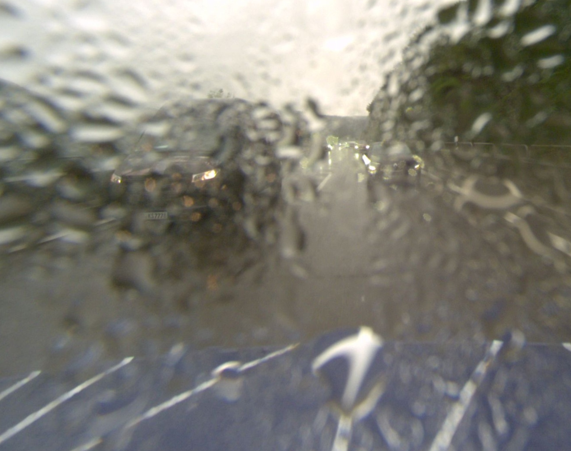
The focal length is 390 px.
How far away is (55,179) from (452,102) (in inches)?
1451

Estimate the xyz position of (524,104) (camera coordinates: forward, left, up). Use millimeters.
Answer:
(27933, -19499, 9454)

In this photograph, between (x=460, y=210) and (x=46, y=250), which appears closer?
(x=46, y=250)

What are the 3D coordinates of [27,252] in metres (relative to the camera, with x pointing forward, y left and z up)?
(7.61, 4.03, -0.31)

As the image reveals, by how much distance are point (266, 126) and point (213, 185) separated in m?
3.71

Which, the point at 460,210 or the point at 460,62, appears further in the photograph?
the point at 460,62

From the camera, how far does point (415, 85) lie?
58422 millimetres

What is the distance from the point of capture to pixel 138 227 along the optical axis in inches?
283

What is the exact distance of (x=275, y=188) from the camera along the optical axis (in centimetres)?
1183

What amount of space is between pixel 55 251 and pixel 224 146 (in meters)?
3.34

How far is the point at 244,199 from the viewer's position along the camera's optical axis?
27.6 ft

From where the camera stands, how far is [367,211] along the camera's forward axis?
8760mm

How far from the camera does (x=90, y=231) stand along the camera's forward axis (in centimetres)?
897

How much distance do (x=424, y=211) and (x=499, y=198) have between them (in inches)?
88.2

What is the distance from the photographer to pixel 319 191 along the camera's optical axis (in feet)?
41.9

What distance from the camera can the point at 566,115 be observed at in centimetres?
2292

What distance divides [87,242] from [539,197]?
9.11 meters

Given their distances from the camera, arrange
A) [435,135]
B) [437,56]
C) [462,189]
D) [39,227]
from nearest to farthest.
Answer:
[39,227] → [462,189] → [435,135] → [437,56]

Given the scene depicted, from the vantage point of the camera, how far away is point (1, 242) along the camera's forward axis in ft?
26.3

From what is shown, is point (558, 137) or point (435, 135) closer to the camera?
point (558, 137)

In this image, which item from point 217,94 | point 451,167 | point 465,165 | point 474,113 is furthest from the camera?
point 217,94

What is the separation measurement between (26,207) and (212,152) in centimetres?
404

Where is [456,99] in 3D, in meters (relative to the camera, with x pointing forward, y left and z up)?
(36.52, -17.64, 12.64)
